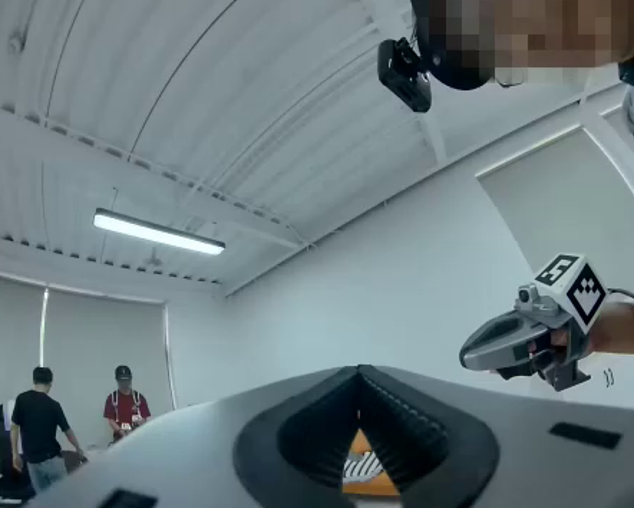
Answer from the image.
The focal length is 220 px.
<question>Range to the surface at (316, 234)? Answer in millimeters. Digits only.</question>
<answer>2465</answer>
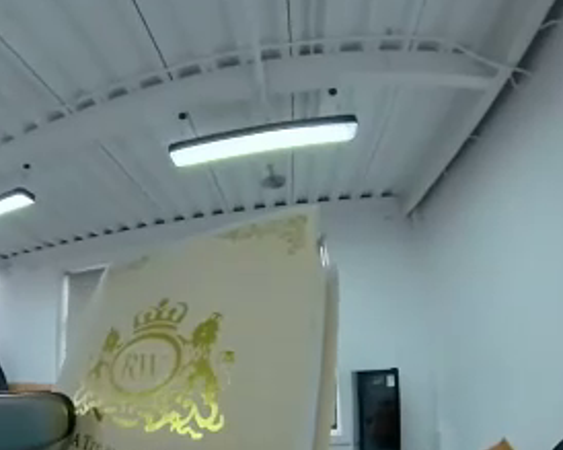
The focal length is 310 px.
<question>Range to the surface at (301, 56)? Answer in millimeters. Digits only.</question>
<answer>1820</answer>
